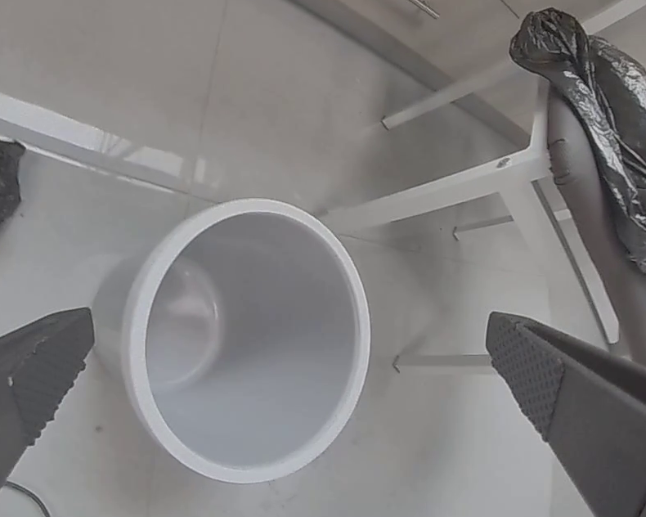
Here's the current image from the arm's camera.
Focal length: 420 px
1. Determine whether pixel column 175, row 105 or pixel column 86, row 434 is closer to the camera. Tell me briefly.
Pixel column 86, row 434, it seems.
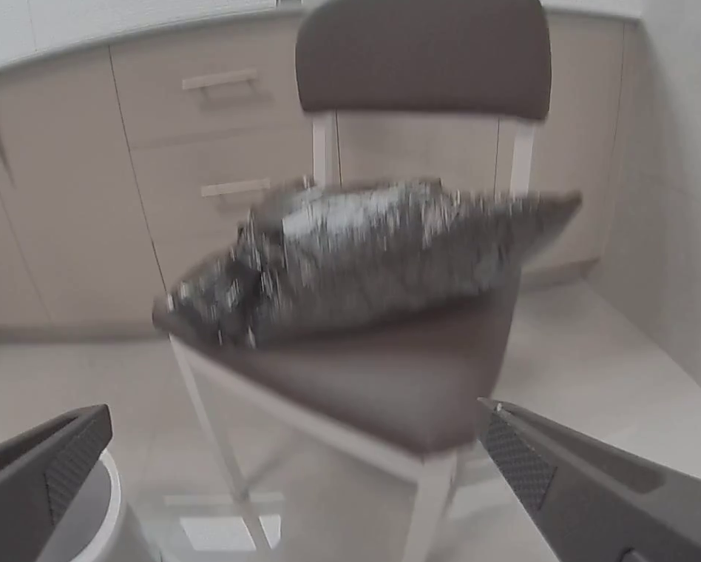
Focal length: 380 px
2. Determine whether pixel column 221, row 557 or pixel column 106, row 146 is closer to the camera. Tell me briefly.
Pixel column 221, row 557, it seems.
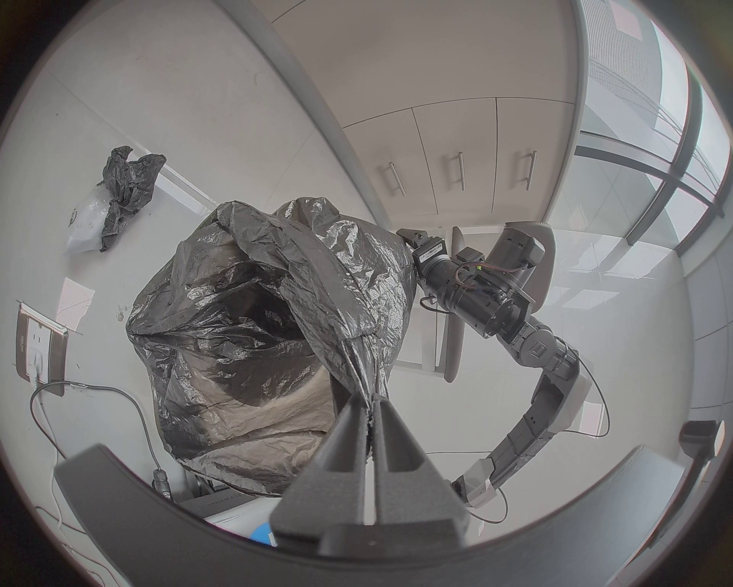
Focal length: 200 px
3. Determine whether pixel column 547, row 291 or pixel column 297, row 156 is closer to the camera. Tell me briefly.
Pixel column 297, row 156, it seems.
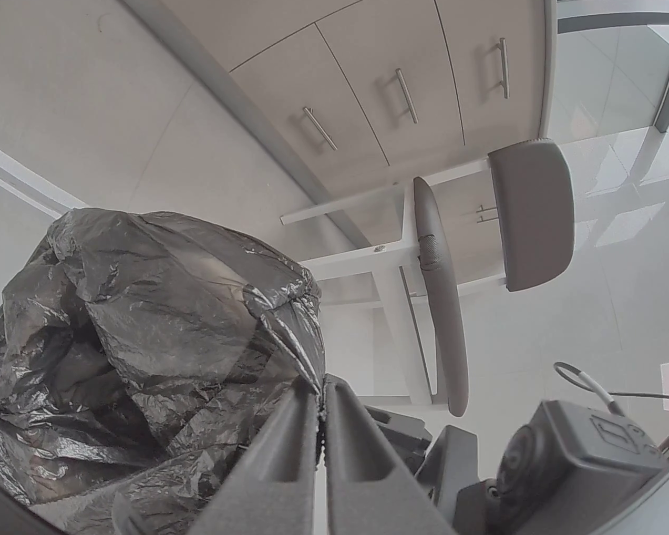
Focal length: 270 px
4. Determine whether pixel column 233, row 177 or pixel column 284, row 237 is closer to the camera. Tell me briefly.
Pixel column 233, row 177, it seems.
